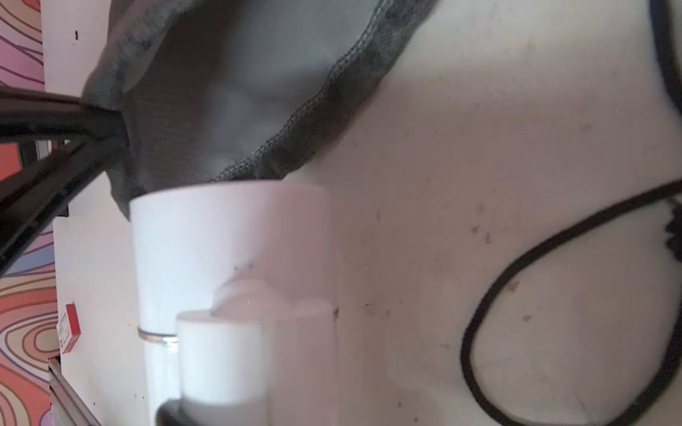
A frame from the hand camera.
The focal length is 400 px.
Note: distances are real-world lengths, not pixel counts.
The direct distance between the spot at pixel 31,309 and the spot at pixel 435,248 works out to 647 mm.
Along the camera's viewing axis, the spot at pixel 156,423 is 63 mm out.
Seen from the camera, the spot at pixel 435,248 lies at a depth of 151 mm.
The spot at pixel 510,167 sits 136 mm from the camera.
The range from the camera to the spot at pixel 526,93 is 133 mm.
